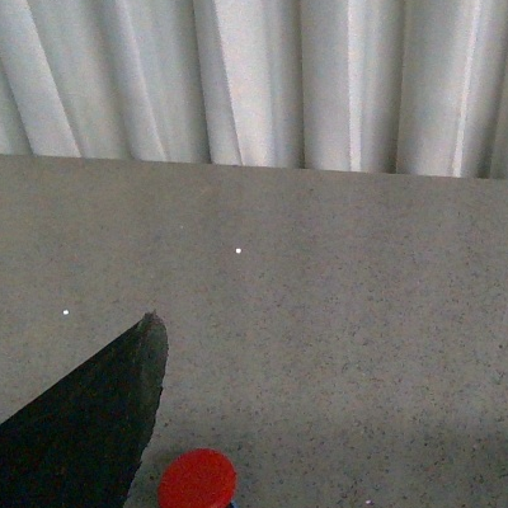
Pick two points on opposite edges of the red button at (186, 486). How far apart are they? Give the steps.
Actual size: about 3.8 cm
Opposite edges: (158, 486), (236, 486)
Apparent size = 236 - 158 = 78 px
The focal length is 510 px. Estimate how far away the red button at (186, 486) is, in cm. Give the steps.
Depth = focal length * actual size / apparent size = 510 * 3.8 / 78 = 24.8 cm
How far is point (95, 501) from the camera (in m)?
0.077
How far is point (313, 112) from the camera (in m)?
0.660
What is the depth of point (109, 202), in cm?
64.1
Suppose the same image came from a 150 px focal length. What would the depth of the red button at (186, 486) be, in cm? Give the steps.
Depth = focal length * actual size / apparent size = 150 * 3.8 / 78 = 7.3 cm
